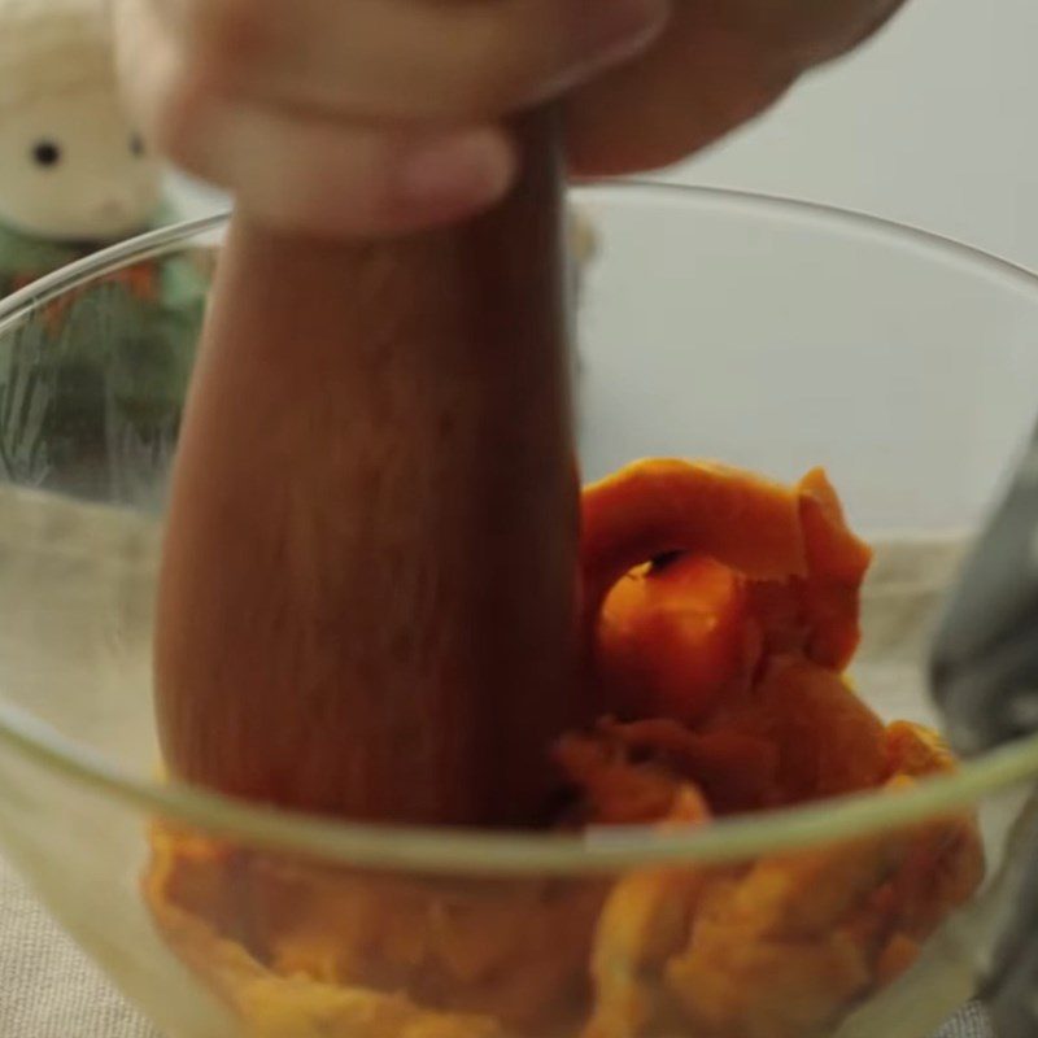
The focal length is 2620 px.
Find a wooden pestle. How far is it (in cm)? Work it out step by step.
Position in the image: (379, 522)
Edge pixels: (337, 812), (530, 117)
Size in the image = √((530 − 337)² + (812 − 117)²) = 721 px
Actual size ≈ 9.0 cm
Depth = focal length × actual size ÷ size in the image = 2620 × 9.0 ÷ 721 = 32.7 cm
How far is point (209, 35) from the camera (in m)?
0.280
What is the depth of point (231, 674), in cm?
33.2
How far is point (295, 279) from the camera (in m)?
0.314
